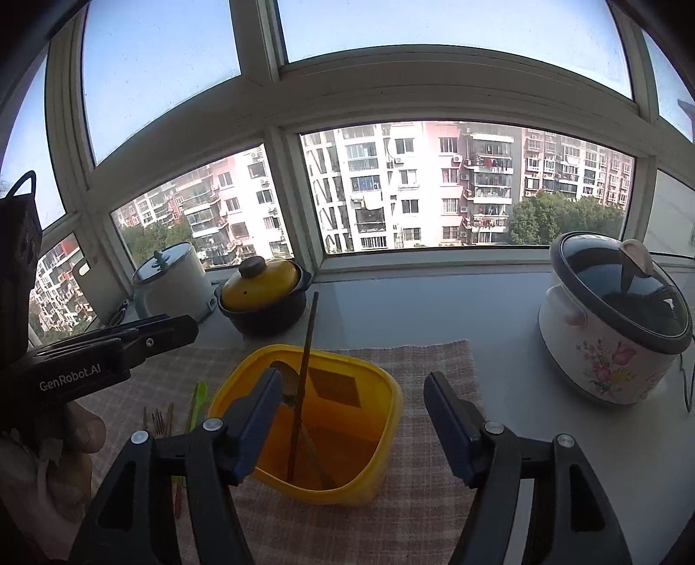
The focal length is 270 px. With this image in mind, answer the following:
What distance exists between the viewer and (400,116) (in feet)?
1.236

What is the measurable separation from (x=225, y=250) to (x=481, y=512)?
2.352ft

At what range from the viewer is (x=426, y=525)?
0.192 meters

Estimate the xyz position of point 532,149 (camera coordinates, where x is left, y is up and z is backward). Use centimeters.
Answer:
(-37.5, 31.4, -38.6)

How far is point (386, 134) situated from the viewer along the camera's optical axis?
1.402ft

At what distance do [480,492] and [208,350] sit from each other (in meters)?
0.504

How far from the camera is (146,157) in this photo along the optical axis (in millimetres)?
417

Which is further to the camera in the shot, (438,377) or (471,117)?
(471,117)

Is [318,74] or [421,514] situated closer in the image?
[421,514]

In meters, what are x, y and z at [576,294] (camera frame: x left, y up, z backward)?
(-0.253, 0.010, -0.220)

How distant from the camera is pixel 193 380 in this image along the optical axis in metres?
0.395

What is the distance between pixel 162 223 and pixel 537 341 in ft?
2.992

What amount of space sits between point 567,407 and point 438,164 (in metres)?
0.473

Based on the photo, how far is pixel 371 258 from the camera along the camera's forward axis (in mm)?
584

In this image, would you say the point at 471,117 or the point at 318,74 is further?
the point at 471,117

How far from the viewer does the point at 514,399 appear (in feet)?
0.944

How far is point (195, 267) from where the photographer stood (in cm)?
50.6

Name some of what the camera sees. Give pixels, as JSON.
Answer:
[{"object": "dark brown chopstick", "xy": [304, 370]}]
